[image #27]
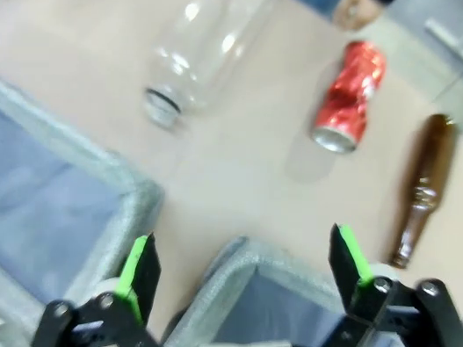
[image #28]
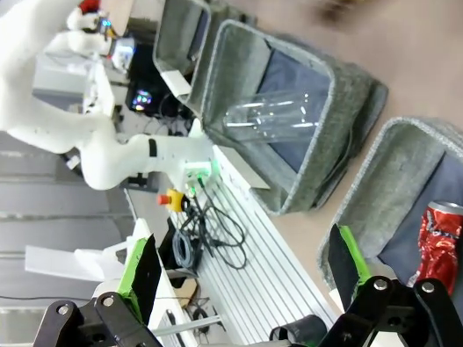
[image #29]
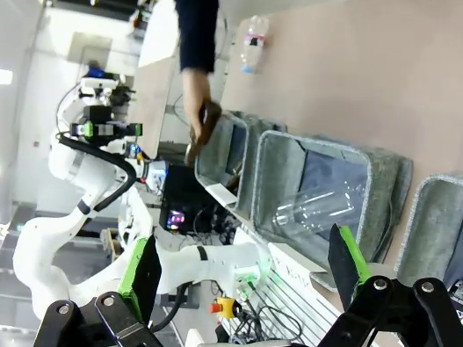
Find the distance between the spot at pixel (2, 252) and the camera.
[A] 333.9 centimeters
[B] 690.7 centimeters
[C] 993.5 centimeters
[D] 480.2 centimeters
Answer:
[A] 333.9 centimeters
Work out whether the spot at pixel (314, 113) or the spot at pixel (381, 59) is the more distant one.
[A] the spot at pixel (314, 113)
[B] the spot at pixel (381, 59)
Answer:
[A] the spot at pixel (314, 113)
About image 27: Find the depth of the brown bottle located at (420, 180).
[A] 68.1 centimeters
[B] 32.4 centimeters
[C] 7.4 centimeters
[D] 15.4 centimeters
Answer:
[B] 32.4 centimeters
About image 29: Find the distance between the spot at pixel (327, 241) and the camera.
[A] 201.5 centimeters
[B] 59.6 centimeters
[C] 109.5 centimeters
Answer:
[B] 59.6 centimeters
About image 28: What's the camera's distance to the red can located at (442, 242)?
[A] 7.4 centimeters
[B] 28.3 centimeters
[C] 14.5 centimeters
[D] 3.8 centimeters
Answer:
[B] 28.3 centimeters
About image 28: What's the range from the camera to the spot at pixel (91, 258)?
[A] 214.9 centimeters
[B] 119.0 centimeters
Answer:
[B] 119.0 centimeters
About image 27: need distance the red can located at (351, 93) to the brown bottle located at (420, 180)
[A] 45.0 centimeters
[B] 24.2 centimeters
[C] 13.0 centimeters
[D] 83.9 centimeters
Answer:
[C] 13.0 centimeters
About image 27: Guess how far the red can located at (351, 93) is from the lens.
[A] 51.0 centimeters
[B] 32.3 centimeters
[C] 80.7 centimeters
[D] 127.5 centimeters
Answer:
[B] 32.3 centimeters
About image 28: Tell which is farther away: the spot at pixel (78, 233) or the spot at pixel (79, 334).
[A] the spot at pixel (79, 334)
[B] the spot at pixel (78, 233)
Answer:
[B] the spot at pixel (78, 233)
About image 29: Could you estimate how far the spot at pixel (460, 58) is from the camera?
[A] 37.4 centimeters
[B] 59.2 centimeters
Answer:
[A] 37.4 centimeters
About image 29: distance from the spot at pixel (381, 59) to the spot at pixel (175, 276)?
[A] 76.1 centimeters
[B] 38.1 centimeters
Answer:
[A] 76.1 centimeters
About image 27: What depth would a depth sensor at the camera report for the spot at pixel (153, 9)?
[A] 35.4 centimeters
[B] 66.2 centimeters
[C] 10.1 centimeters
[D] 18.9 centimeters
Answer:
[A] 35.4 centimeters
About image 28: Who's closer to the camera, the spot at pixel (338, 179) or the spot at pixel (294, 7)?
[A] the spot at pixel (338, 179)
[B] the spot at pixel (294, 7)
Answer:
[A] the spot at pixel (338, 179)
